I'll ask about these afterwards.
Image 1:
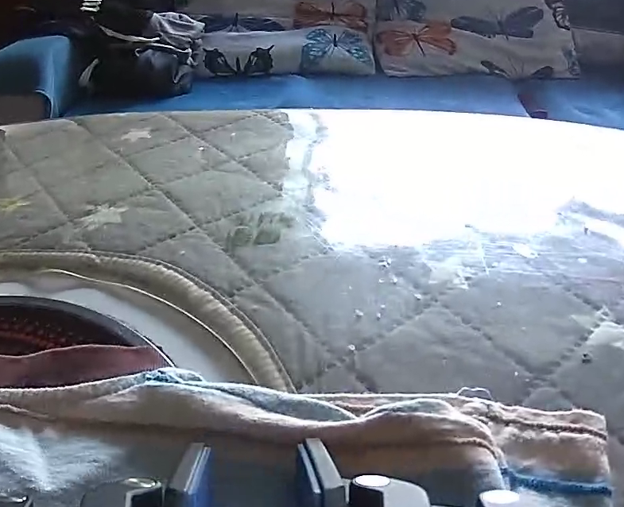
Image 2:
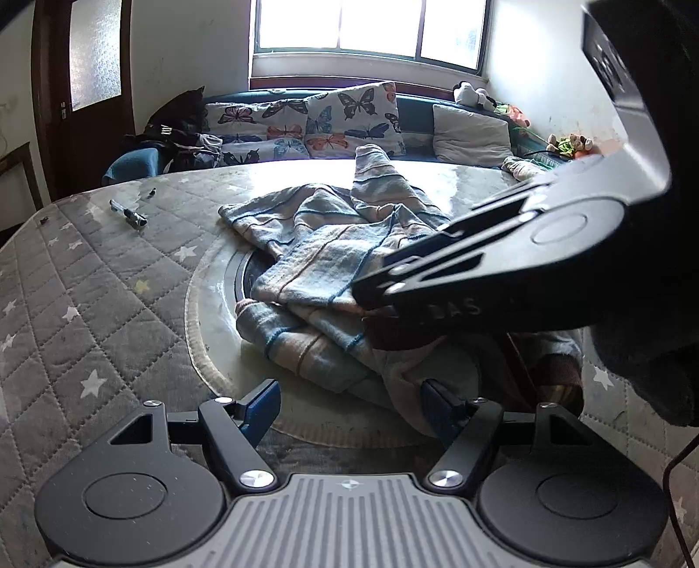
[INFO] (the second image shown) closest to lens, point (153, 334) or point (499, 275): point (499, 275)
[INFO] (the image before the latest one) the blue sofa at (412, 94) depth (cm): 140.2
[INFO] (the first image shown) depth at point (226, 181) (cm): 33.3
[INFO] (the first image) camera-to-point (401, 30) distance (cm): 158.8
